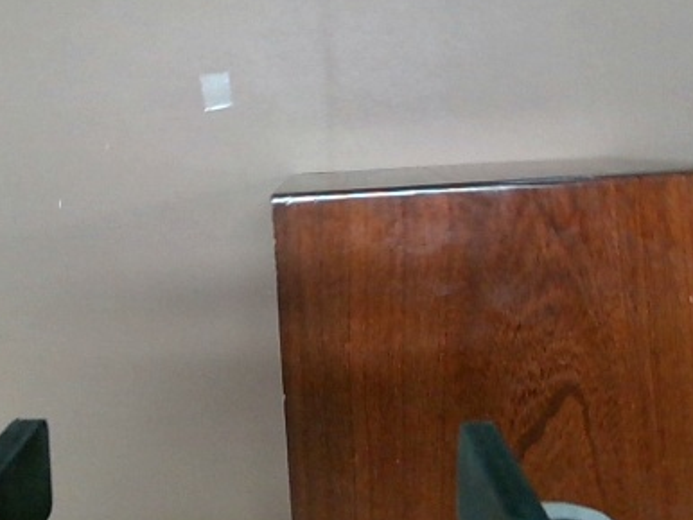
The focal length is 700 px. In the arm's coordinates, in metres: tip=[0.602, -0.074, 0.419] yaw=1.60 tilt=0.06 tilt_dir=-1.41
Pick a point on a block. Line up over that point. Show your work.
Block: pixel (561, 302)
Spot straight below the gripper: (298, 264)
Offset right in the image ≈ 0.141 m
Offset up in the image ≈ -0.023 m
Image right, in the arm's axes = (cos(yaw), sin(yaw)) = (cos(1.60), sin(1.60)) = (-0.029, 1.000)
Image up, in the arm's axes = (-sin(yaw), cos(yaw)) = (-1.000, -0.029)
Move = offset right × image right + offset up × image up = 0.141 × (-0.029, 1.000) + (-0.023) × (-1.000, -0.029) = (0.019, 0.142) m
Target = tip + move = (0.602, -0.074) + (0.019, 0.142) = (0.621, 0.068) m
Distance to move = √(0.019² + 0.142²) = 0.143 m
Lined up before moving (within 0.02 m)? 0.143 ≥ 0.02, so no
